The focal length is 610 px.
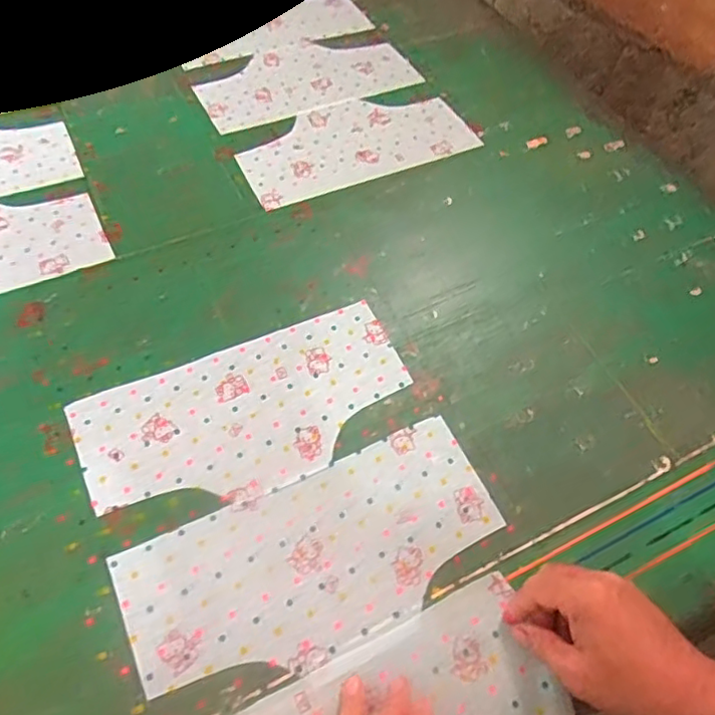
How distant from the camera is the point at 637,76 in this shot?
1.431m

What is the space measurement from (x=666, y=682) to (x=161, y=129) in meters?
0.854

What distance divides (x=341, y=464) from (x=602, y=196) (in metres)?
0.526

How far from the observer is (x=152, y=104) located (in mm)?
894

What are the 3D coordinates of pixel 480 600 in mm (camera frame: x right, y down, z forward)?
(104, 204, 515)

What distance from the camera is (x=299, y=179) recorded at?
81.2 cm

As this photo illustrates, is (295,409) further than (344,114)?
No

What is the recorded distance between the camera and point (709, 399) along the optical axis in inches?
25.74

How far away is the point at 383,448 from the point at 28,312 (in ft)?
1.357

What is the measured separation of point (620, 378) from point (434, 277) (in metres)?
0.235

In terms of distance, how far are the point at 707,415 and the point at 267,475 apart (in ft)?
1.502

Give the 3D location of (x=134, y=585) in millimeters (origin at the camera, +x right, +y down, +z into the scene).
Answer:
(-185, 190, 507)

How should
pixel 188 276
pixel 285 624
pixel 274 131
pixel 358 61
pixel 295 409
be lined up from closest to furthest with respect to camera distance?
pixel 285 624, pixel 295 409, pixel 188 276, pixel 274 131, pixel 358 61

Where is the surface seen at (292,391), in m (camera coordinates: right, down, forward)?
(-0.066, 0.034, 0.623)

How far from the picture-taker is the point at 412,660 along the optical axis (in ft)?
1.598

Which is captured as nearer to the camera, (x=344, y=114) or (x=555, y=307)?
(x=555, y=307)

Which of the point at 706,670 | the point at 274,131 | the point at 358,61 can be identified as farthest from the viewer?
the point at 358,61

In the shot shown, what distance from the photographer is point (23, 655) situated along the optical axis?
478mm

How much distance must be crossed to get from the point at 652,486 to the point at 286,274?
1.463 ft

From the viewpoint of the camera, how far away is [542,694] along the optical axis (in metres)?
0.479

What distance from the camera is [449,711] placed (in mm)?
471

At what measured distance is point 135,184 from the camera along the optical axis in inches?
31.22

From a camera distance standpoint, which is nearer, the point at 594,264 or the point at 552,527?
the point at 552,527
